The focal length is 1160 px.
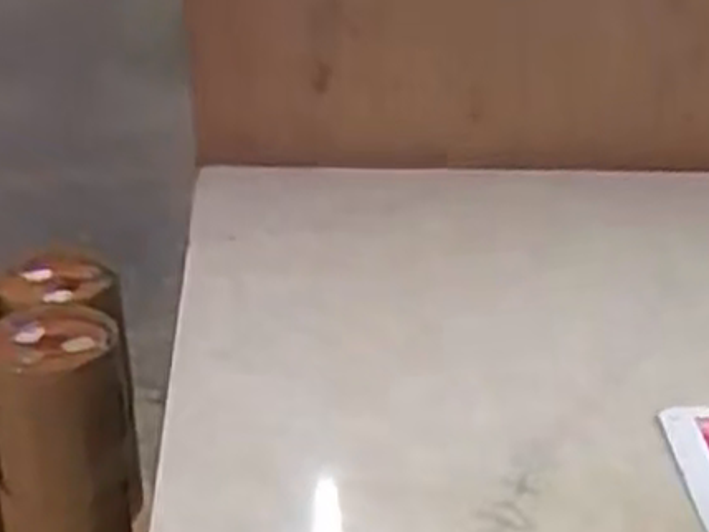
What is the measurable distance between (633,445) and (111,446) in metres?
0.376

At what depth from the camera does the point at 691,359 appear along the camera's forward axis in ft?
2.315

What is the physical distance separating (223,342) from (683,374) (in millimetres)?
276

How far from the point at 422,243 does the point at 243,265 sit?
12.7cm

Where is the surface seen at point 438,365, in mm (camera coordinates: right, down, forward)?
(50, 60, 689)

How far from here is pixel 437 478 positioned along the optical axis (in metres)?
0.602

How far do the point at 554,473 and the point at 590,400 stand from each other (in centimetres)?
7.9

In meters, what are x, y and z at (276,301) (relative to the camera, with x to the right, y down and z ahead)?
(-0.047, 0.023, 0.745)

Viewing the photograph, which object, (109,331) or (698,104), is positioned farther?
(698,104)

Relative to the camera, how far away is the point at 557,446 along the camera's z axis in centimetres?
62.5

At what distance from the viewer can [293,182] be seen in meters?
0.922

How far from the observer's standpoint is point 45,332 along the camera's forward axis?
82.1 centimetres

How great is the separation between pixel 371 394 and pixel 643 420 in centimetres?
15.8

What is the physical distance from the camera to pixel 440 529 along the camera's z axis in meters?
0.566

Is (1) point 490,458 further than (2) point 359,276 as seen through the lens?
No

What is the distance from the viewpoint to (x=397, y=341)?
706 mm

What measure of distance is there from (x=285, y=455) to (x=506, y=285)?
0.240m

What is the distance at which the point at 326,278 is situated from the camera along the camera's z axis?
2.563 ft

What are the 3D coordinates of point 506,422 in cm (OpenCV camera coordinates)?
(8.5, 8.8, 64.1)

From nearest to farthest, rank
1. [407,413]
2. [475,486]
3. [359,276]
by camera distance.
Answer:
[475,486] < [407,413] < [359,276]

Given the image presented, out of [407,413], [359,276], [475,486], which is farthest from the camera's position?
[359,276]

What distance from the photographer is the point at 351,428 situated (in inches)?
25.21

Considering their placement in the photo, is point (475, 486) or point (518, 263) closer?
point (475, 486)
